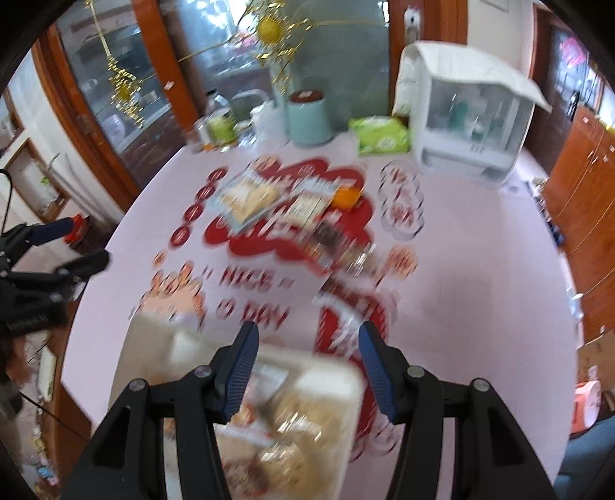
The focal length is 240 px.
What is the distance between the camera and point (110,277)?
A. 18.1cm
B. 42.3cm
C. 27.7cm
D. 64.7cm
B
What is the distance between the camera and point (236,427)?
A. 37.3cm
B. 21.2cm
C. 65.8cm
B
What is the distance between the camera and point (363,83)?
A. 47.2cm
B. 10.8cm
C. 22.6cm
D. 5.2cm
A
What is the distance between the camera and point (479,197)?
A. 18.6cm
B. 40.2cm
B
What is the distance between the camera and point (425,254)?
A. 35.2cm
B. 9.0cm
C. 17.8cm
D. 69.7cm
A
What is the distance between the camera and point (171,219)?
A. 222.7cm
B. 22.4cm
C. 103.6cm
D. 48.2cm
D
